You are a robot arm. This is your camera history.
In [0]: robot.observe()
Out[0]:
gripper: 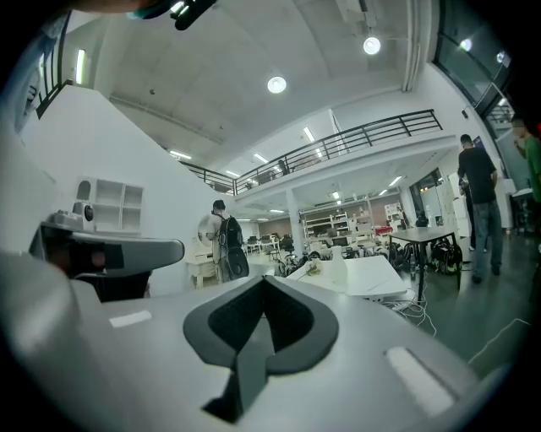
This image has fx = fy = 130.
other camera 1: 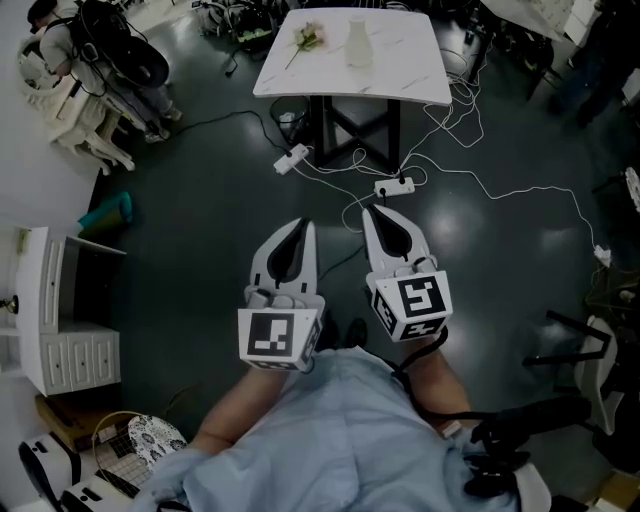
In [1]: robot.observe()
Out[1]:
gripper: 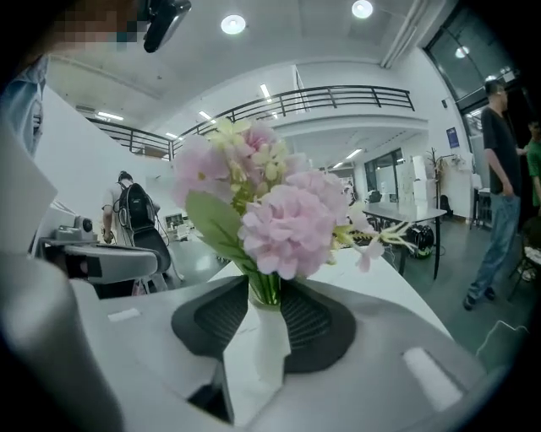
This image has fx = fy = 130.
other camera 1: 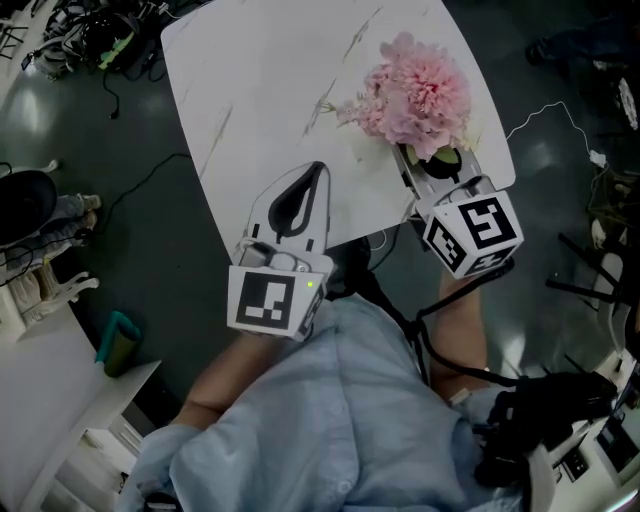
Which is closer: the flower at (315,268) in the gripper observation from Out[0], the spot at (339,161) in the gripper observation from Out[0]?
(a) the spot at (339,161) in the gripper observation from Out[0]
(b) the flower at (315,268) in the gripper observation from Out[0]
b
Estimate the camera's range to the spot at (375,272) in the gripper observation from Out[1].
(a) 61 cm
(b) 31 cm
b
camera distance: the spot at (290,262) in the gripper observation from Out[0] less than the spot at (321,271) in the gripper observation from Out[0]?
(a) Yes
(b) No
b
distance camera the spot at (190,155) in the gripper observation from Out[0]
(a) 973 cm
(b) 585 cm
b
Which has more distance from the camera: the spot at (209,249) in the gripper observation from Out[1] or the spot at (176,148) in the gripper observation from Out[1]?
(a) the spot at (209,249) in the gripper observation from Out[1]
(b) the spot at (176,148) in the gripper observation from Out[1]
b
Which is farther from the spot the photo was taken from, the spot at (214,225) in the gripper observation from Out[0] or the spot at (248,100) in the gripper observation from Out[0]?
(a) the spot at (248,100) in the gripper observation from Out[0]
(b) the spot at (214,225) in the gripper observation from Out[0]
a
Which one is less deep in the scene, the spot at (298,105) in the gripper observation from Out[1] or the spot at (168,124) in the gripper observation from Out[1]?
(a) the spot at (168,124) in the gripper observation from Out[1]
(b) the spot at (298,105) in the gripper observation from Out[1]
b
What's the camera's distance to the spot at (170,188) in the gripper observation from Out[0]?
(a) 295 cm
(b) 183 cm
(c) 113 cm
b
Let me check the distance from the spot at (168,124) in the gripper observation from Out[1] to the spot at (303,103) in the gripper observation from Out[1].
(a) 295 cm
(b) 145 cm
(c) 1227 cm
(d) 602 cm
d
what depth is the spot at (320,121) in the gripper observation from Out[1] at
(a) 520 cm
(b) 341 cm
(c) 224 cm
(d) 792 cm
c
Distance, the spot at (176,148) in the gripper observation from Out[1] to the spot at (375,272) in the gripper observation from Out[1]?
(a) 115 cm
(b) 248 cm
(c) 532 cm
c
